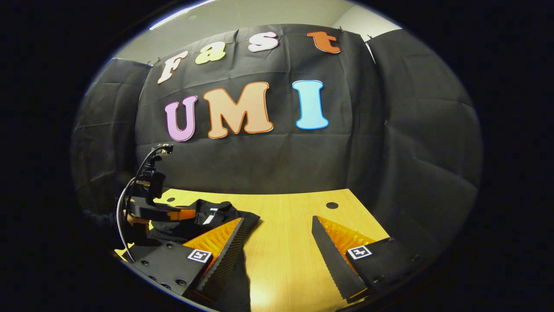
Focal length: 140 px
From this vantage point, how far off is point (318, 74)? Answer in cm. Answer: Roughly 58.6 centimeters.
Report the depth value at point (307, 206). Answer in cm. Answer: It's 59.3 centimeters away.
Checking: how far is point (233, 158) from point (289, 83)? Answer in cm. Answer: Best guess: 55.1 centimeters.
For this image, determine the depth of point (233, 158). Answer in cm. Answer: Point (233, 158) sits about 75.3 centimeters away.
How far is point (308, 138) from me, looking through this camera? Answer in cm. Answer: It's 68.9 centimeters away.
What distance is point (314, 255) from the camera at? Answer in cm. Answer: Point (314, 255) sits about 32.2 centimeters away.
What's the straight distance from point (307, 206) over to point (297, 210)? Answer in cm. Answer: Best guess: 5.3 centimeters.
